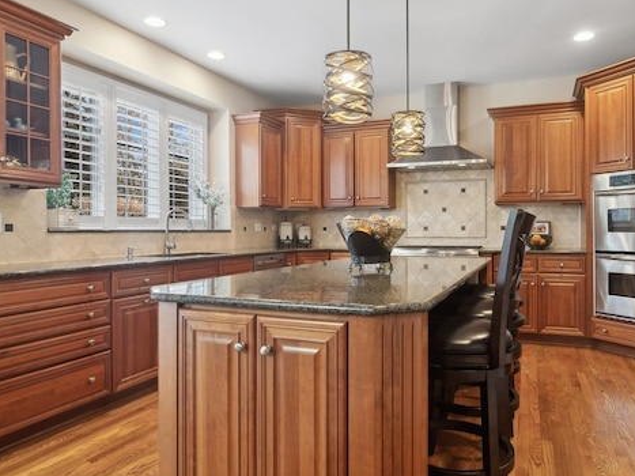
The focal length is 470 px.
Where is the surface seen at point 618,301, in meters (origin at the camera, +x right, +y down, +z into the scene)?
(2.62, 0.55, 3.91)

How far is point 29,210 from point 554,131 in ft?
14.9

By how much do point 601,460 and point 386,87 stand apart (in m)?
4.31

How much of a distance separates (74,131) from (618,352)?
4.90 metres

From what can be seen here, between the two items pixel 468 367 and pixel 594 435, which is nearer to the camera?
pixel 468 367

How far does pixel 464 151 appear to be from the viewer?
4.92 meters

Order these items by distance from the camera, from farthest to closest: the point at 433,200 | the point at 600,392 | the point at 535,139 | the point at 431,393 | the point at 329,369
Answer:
1. the point at 433,200
2. the point at 535,139
3. the point at 600,392
4. the point at 431,393
5. the point at 329,369

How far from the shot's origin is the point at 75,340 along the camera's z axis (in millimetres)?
2787

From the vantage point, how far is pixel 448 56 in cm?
433

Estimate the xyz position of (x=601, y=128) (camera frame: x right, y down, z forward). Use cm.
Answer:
(254, -98, 402)

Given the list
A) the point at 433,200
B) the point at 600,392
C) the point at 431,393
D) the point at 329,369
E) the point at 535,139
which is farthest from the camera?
the point at 433,200

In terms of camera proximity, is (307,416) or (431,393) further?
(431,393)

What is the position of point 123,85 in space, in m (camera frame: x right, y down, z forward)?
(-1.64, -1.30, 4.06)

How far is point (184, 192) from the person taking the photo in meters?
4.82

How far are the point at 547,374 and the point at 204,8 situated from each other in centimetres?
375

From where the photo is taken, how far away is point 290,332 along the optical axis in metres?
1.41

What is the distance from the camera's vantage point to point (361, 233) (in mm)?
2188

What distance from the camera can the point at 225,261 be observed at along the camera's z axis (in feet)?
13.4

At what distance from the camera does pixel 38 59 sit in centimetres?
288

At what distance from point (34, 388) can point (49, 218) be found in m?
1.32

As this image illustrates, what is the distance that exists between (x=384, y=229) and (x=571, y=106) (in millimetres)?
3358

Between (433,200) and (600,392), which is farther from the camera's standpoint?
(433,200)

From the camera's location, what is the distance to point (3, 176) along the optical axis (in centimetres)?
269
